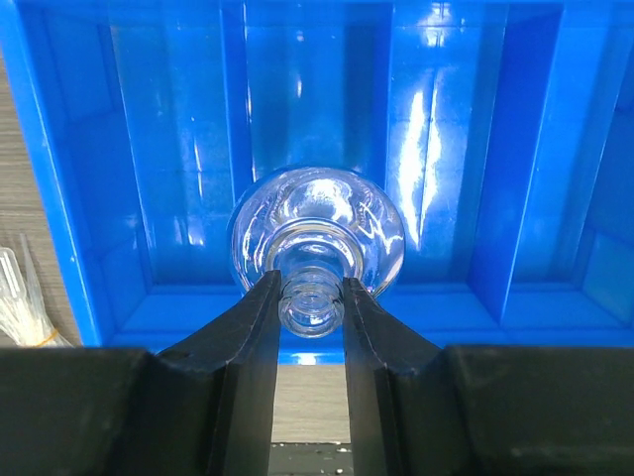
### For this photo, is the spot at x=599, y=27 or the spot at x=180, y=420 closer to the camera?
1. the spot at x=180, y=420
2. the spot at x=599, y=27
1

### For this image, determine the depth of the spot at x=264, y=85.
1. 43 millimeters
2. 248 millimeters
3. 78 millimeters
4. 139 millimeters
2

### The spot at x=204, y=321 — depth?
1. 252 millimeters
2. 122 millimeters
1

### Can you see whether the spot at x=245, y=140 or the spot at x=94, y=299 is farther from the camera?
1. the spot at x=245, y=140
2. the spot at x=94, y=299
1

